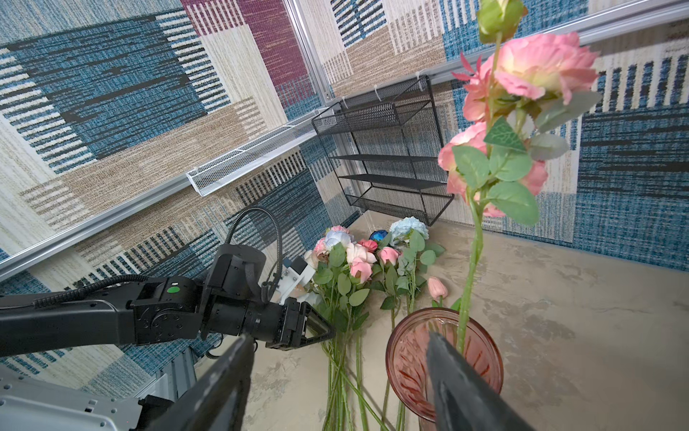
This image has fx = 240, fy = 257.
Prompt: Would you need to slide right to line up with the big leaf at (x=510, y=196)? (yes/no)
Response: Yes

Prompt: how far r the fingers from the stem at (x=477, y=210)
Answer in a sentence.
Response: The stem at (x=477, y=210) sits 15 cm from the gripper's fingertips.

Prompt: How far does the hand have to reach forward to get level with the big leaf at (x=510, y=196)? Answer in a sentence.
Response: Counting only the direction the gripper points, the big leaf at (x=510, y=196) is ahead of the jaw tips by 9 cm.

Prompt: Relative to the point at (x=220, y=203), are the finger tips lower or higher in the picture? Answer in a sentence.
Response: In the picture, the finger tips appear lower than the point at (x=220, y=203).

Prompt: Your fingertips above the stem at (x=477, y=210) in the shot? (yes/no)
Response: No.

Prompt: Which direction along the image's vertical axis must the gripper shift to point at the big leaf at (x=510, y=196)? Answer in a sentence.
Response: To be aimed dead at the big leaf at (x=510, y=196), I should move in my camera view up.

